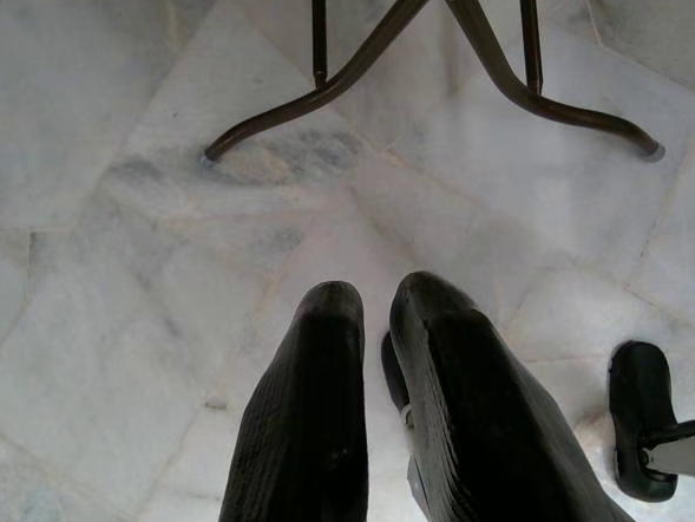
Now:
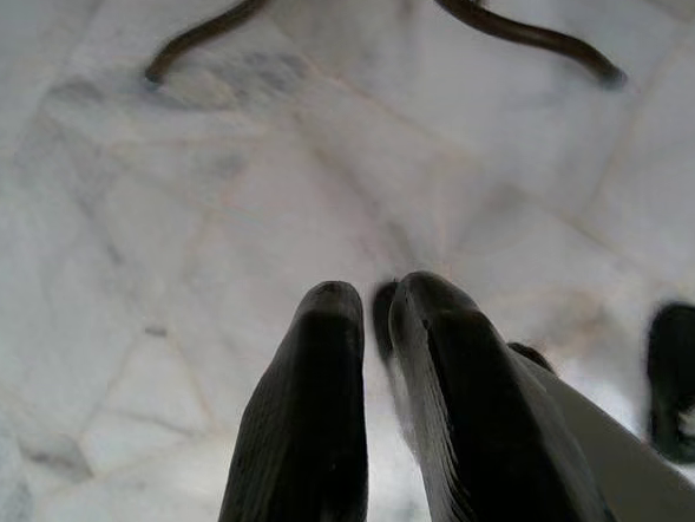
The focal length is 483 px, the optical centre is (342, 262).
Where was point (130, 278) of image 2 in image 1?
[188, 351]
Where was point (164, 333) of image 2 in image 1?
[224, 407]
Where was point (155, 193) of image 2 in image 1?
[213, 266]
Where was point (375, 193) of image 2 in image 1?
[432, 262]
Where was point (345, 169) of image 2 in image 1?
[401, 240]
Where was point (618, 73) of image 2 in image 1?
[658, 147]
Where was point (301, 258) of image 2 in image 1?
hidden
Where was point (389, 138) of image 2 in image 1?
[443, 210]
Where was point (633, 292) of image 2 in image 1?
[689, 352]
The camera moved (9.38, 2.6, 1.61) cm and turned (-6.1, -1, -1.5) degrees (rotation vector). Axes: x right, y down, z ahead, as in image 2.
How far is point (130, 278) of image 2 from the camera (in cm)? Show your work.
Match in image 1: (188, 351)
Lens distortion: small
Without the rotation = (188, 351) rotated by (6.1, 1, 1.5) degrees = (198, 294)
Parallax in x = 198 − 130 = 68 px
Pixels from centre = 198 − 342 = -144 px
Depth = (focal length × move right − pixels from centre × move ahead) ÷ parallax = (483 × 9.38 − (-144) × 1.61) ÷ 68 = (4530.54 − (-231.84)) ÷ 68 = 4762.38 ÷ 68 = 70.0 cm
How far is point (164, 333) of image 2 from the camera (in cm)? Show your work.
Match in image 1: (224, 407)
Lens distortion: small
Without the rotation = (224, 407) rotated by (6.1, 1, 1.5) degrees = (233, 349)
Parallax in x = 233 − 164 = 69 px
Pixels from centre = 233 − 342 = -109 px
Depth = (focal length × move right − pixels from centre × move ahead) ÷ parallax = (483 × 9.38 − (-109) × 1.61) ÷ 69 = (4530.54 − (-175.49)) ÷ 69 = 4706.03 ÷ 69 = 68.2 cm
